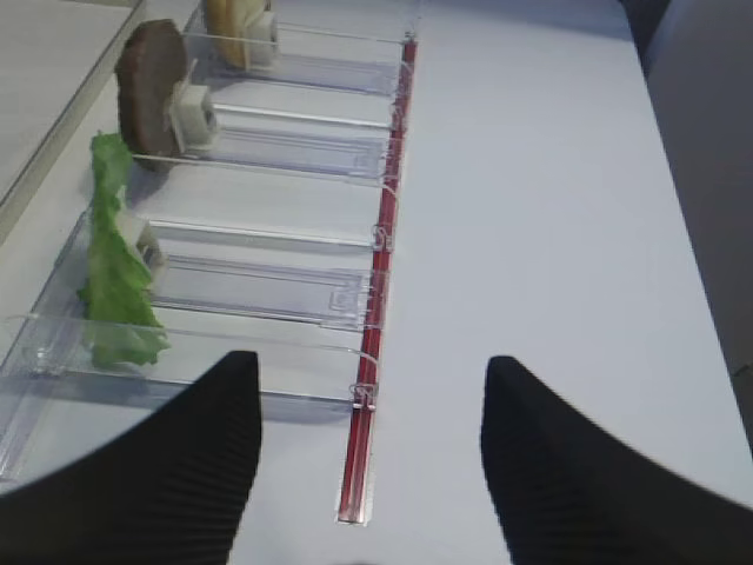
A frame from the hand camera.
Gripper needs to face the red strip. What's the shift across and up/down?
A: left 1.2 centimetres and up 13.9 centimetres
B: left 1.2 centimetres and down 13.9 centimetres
B
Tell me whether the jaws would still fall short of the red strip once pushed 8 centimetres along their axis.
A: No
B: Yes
B
